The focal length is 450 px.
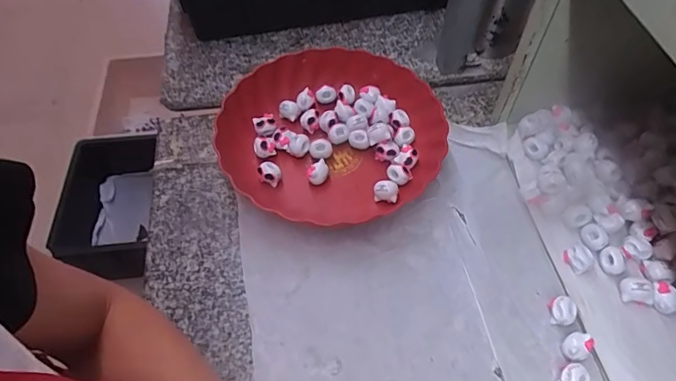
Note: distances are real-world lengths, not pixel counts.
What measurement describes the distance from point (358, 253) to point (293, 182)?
113 mm

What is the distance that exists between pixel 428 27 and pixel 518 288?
1.305 feet

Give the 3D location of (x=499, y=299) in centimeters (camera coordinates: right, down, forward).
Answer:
(15.4, 10.4, 42.1)

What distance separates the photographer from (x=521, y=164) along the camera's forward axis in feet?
1.594

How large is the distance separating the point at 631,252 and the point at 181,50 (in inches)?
23.73

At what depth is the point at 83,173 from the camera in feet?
4.811

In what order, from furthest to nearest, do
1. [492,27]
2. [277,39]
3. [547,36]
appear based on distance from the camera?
[277,39]
[492,27]
[547,36]

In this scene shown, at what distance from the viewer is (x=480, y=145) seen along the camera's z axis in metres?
0.520

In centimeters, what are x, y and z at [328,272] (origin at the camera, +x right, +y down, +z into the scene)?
(-1.0, 7.9, 43.1)

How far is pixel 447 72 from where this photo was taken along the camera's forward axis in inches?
23.11

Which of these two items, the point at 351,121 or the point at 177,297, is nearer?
the point at 177,297

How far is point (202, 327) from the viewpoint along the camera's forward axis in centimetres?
41.2

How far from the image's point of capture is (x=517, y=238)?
17.83 inches

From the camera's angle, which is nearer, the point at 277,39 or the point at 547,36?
the point at 547,36

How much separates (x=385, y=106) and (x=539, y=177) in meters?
0.193

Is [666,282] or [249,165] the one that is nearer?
[666,282]

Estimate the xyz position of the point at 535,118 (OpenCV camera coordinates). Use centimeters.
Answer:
(21.9, -8.0, 49.2)

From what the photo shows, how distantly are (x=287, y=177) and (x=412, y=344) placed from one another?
0.221 meters

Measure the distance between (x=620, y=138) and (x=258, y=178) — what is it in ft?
1.335

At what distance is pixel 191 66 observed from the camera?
2.021 feet

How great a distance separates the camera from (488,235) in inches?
18.08

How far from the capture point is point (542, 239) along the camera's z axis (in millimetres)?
445

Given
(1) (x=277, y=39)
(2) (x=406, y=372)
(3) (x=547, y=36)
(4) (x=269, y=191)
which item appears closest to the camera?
(2) (x=406, y=372)
